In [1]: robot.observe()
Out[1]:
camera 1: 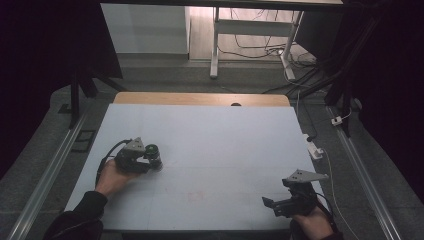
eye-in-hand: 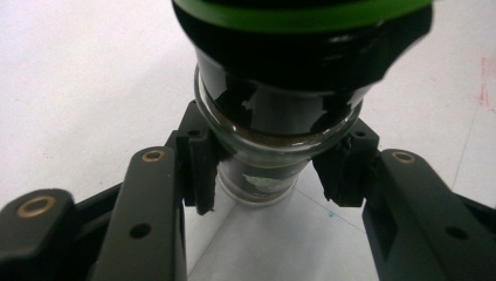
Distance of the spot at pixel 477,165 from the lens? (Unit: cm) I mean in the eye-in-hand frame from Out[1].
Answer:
14.0
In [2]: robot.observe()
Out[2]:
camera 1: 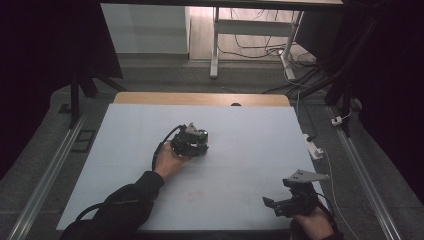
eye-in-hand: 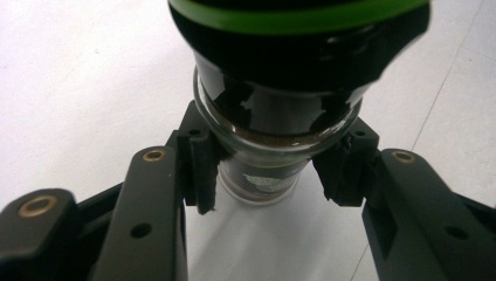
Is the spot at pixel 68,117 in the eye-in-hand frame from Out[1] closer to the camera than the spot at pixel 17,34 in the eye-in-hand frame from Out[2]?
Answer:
Yes.
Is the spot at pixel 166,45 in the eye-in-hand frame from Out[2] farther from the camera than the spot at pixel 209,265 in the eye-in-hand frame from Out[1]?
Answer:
Yes.
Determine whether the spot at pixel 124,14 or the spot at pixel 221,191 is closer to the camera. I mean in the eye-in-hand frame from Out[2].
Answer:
spot at pixel 221,191
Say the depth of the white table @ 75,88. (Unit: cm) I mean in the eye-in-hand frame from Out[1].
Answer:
15.1
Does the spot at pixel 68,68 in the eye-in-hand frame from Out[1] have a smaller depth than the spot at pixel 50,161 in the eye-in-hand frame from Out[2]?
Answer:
No.
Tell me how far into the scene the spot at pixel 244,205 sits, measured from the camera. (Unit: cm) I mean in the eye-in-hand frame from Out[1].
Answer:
12.6
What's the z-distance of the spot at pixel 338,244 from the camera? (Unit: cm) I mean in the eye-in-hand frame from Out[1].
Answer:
12.0
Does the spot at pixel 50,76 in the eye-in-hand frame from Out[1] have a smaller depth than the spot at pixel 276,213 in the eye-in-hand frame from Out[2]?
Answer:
No.
